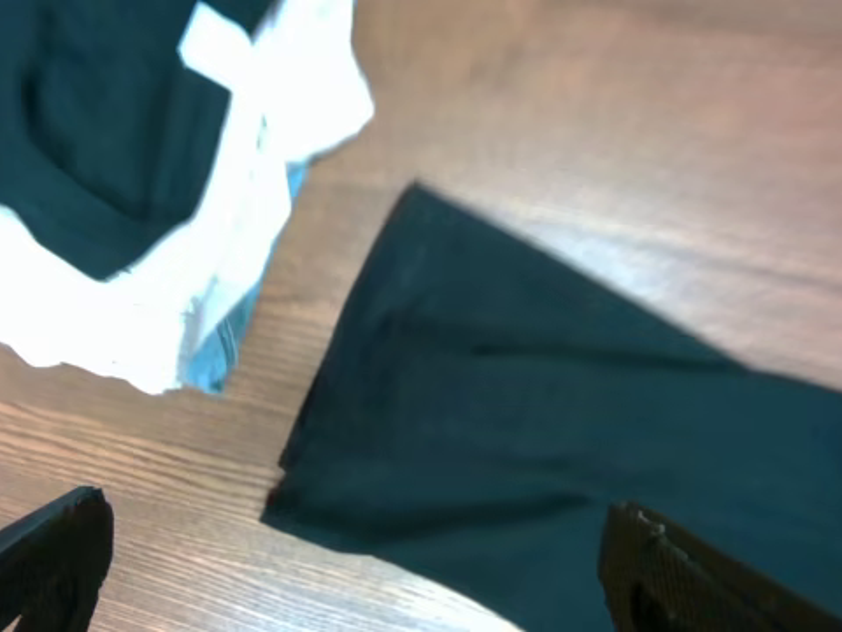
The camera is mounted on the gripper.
approach-axis distance from the fingertips to the black garment at (516, 406) = 9.8 inches.
lateral correction for the black garment at (516, 406) = Right.
